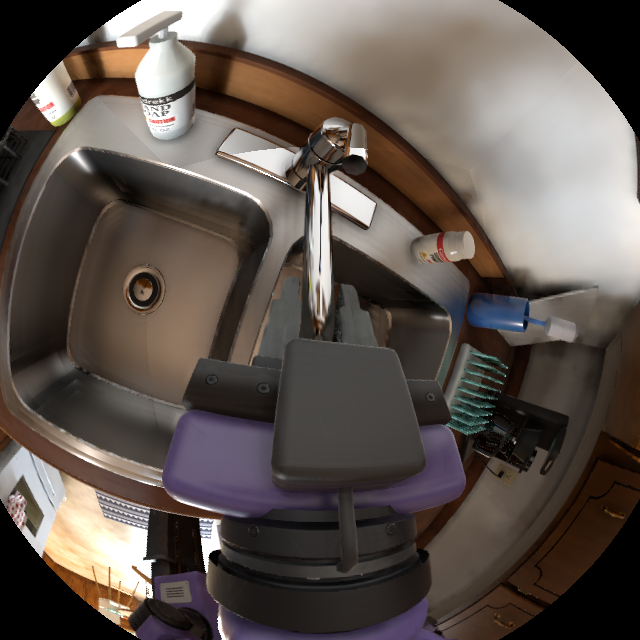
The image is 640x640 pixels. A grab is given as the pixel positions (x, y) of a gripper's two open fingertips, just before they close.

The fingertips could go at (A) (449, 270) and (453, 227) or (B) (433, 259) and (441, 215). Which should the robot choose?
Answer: A

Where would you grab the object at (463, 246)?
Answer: [[446, 224], [453, 267]]

